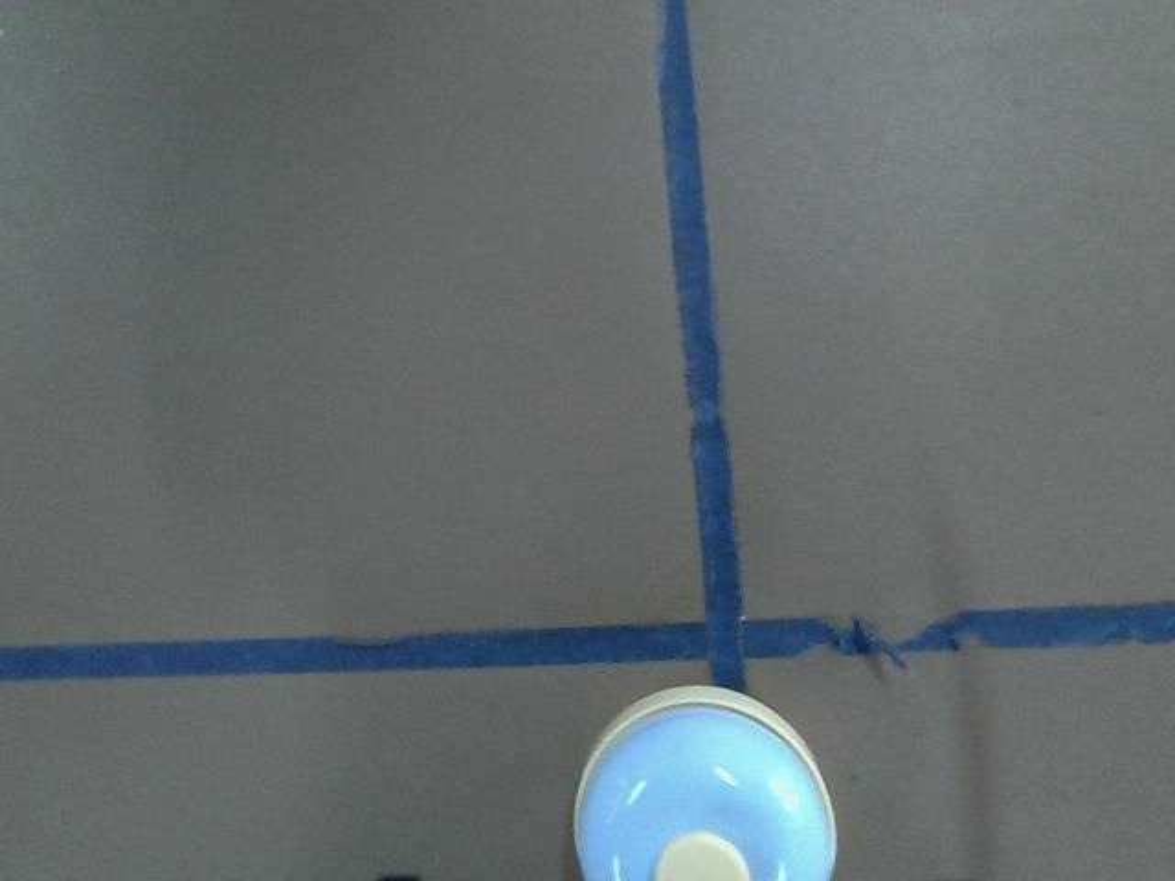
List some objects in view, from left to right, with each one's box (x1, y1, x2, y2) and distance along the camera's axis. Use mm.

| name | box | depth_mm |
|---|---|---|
| blue tape | [0, 602, 1175, 681] | 214 |
| light blue round lid | [576, 701, 835, 881] | 193 |
| blue tape | [659, 0, 745, 690] | 230 |

